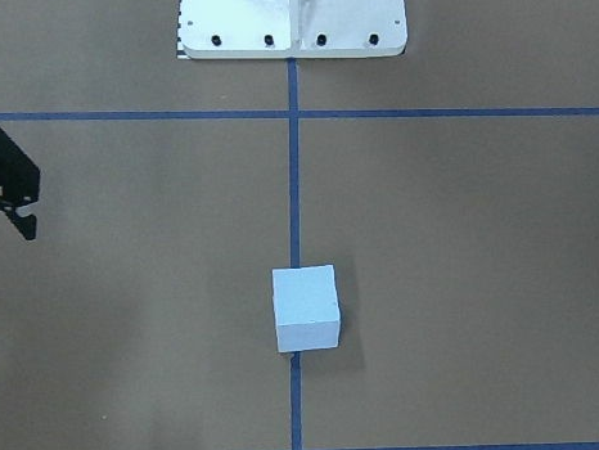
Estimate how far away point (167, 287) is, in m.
0.896
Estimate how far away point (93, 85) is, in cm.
100.5
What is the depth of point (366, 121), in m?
0.998
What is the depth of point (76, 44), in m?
1.018
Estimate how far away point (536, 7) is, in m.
1.079
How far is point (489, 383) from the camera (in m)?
0.876
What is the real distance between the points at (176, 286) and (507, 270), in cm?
34.1
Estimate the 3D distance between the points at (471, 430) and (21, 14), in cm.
70.9
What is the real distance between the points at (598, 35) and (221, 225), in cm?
51.7
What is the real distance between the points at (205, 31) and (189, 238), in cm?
26.6
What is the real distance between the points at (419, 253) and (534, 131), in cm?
21.3
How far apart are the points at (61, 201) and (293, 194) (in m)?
0.245
